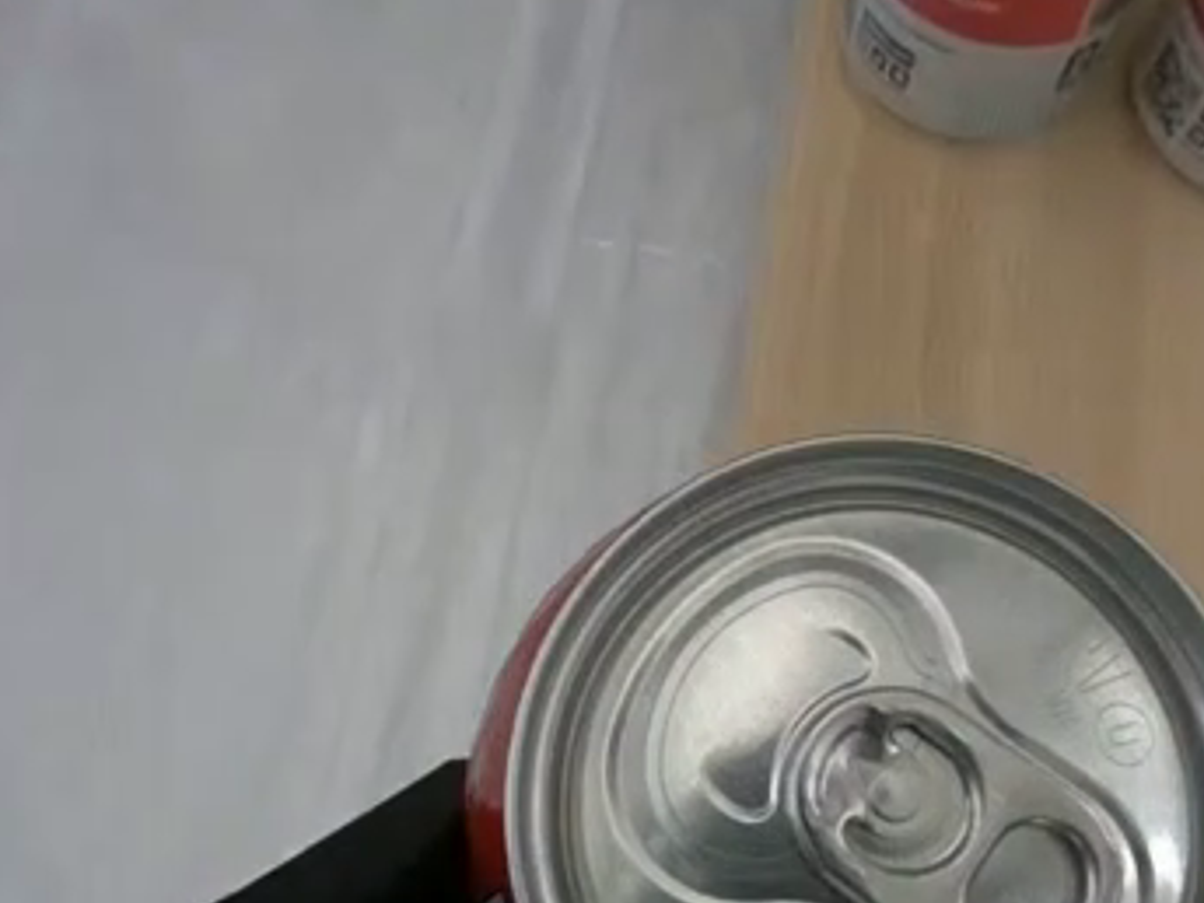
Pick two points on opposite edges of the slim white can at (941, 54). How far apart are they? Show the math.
True size ≈ 5.1 cm
Opposite edges: (845, 54), (1097, 54)
Apparent size = 1097 - 845 = 252 px
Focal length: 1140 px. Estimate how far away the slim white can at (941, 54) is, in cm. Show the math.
Distance from the camera = focal length · true size / apparent size = 1140 · 5.1 / 252 = 23.1 cm
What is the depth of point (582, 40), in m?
0.30
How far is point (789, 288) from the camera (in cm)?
23.3
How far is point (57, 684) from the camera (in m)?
0.25
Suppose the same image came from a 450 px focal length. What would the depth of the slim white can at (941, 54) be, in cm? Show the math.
Distance from the camera = focal length · true size / apparent size = 450 · 5.1 / 252 = 9.1 cm
